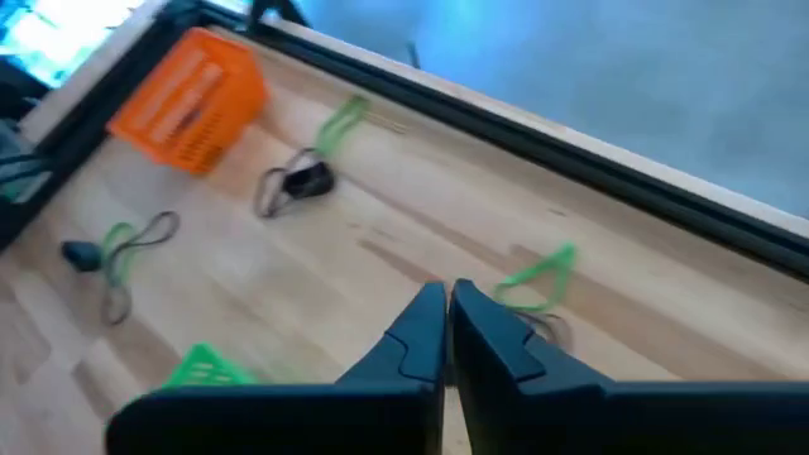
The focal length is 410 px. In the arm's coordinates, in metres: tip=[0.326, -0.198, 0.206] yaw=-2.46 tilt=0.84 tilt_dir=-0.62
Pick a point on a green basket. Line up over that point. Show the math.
Green basket: pixel (204, 368)
Going straight down, the gripper lands at: (514, 374)
Gap right in the picture ≈ -0.233 m
Gap up in the picture ≈ 0.006 m
Picture right, in the arm's axes = (cos(yaw), sin(yaw)) = (cos(-2.46), sin(-2.46)) = (-0.777, -0.630)
Picture up, in the arm's axes = (-sin(yaw), cos(yaw)) = (0.630, -0.777)
Move = gap right × picture right + gap up × picture up = -0.233 × (-0.777, -0.630) + 0.006 × (0.630, -0.777) = (0.185, 0.142) m
Goal = tip + move = (0.326, -0.198) + (0.185, 0.142) = (0.511, -0.056) m
Length of the move = √(0.185² + 0.142²) = 0.233 m
Already lined up (within 0.02 m)? 0.233 ≥ 0.02, so no
